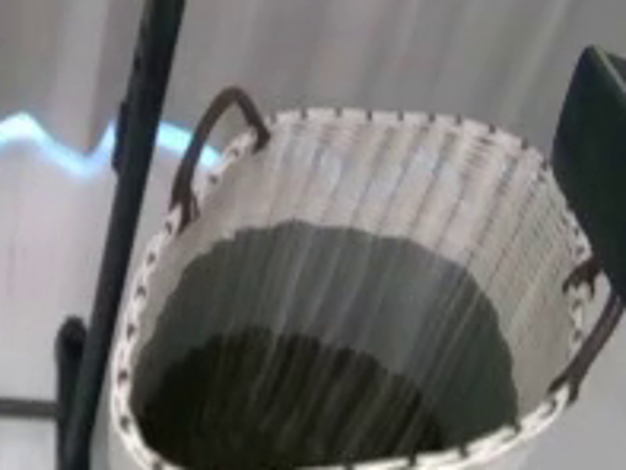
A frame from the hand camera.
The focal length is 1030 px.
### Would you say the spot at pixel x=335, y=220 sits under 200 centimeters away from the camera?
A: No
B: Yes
B

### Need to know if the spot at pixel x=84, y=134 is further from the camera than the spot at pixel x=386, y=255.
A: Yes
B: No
A

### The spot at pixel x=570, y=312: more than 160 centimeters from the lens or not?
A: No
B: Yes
A

